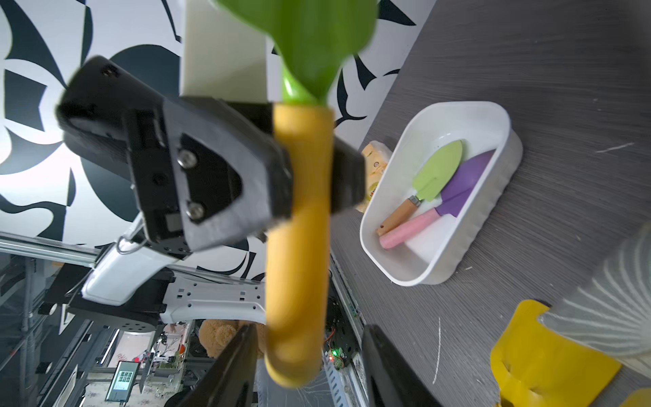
Q: Teleop check — nudging the hand 50 cm forward, would it still be short of the wooden handle at [408, 207]? (Y/N)
A: N.
Q: Would lining up on the wooden handle at [408, 207] mean heading right? (Y/N)
A: Y.
